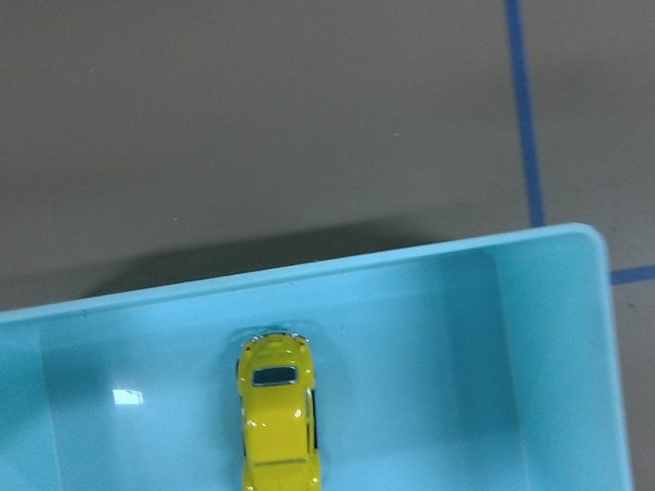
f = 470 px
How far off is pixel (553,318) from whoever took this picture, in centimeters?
Around 26.1 centimetres.
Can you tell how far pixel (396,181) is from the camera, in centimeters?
Around 31.5 centimetres.
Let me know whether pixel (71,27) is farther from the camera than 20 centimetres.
Yes.
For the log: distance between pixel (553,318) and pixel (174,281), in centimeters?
Around 22.8 centimetres.
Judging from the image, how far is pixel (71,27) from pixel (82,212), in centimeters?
Around 12.0 centimetres.
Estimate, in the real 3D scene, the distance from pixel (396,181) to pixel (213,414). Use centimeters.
Around 19.2 centimetres.
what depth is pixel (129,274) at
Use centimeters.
Around 30.5 centimetres.
